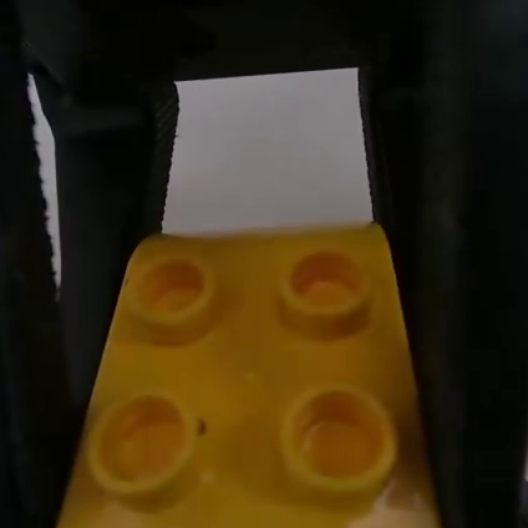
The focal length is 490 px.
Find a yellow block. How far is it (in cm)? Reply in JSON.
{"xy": [253, 438], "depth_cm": 4.9}
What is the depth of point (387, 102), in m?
0.079
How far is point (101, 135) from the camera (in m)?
0.080
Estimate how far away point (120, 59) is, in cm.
7.8
